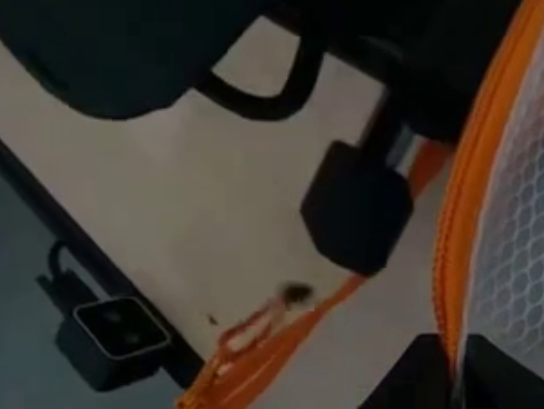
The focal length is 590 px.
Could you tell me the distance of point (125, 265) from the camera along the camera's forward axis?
1.297 ft

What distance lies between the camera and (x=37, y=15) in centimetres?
13.0

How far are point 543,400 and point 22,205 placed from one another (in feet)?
1.41

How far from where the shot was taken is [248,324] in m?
0.34

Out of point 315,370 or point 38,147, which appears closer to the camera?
point 315,370

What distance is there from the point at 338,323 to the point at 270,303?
4.4cm

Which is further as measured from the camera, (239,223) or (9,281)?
(9,281)

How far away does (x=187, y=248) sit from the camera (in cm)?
36.7

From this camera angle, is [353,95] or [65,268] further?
[65,268]

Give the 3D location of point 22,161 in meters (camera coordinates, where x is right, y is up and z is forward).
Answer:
(-0.166, 0.028, 0.445)

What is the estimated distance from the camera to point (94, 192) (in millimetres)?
408

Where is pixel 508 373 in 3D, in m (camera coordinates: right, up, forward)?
(0.033, -0.024, 0.077)

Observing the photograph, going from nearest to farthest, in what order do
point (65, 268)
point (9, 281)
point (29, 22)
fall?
point (29, 22) < point (65, 268) < point (9, 281)

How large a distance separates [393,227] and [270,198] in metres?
0.14

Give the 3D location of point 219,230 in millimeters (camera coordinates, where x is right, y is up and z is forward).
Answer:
(-28, -16, 353)

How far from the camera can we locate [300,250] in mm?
323

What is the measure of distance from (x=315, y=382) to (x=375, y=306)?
5.6 centimetres

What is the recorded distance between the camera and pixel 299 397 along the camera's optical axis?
32.0cm

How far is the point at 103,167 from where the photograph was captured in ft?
1.32

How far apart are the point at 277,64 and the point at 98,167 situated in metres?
0.15

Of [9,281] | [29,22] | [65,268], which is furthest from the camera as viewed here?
[9,281]

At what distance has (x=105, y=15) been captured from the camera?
0.13 m
